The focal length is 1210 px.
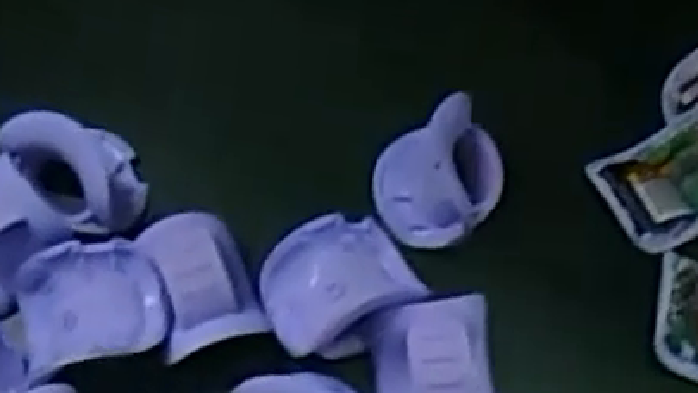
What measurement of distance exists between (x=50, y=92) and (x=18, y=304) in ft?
0.59

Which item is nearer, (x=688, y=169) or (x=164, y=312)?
(x=164, y=312)

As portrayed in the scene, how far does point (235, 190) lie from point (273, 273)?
19.4 centimetres

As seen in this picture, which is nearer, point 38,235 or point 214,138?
point 38,235

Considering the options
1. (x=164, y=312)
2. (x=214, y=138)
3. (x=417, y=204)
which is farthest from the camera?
(x=214, y=138)

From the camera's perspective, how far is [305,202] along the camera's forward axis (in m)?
0.50

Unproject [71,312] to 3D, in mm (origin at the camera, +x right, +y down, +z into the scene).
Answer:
(-68, 29, 298)

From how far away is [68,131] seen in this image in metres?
0.31

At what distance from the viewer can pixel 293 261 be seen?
1.002 feet

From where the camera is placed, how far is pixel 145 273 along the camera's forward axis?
0.989ft

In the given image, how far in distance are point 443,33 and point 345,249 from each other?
0.22 metres

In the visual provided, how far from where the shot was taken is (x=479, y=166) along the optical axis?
0.32m

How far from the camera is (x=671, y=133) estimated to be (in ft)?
1.12

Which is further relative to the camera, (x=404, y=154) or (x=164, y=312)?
(x=404, y=154)

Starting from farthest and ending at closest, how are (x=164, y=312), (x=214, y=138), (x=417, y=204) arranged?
(x=214, y=138) → (x=417, y=204) → (x=164, y=312)

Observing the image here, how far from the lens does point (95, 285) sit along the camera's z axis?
29.8 cm

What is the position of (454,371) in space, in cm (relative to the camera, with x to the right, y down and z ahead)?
(2.5, 4.1, 28.7)

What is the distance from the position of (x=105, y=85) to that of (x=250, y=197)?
74 mm

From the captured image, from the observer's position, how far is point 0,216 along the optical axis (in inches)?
11.78

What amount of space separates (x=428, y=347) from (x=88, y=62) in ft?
0.81

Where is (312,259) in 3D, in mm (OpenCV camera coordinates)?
(-9, 16, 306)

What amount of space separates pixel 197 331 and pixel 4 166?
0.213ft

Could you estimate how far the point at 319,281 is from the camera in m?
0.30
